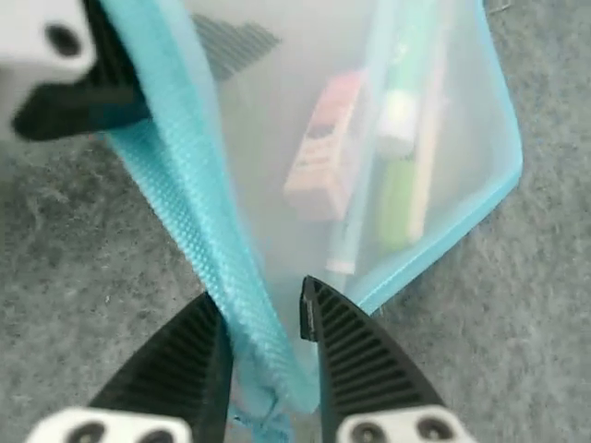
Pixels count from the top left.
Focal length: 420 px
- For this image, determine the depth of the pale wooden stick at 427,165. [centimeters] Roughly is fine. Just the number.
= 23
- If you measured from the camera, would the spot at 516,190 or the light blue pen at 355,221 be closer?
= light blue pen at 355,221
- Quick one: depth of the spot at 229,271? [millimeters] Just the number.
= 108
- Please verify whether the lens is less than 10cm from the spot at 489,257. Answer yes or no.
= No.
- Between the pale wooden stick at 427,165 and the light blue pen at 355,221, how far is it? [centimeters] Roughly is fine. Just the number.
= 6
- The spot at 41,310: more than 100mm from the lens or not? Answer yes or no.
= Yes.
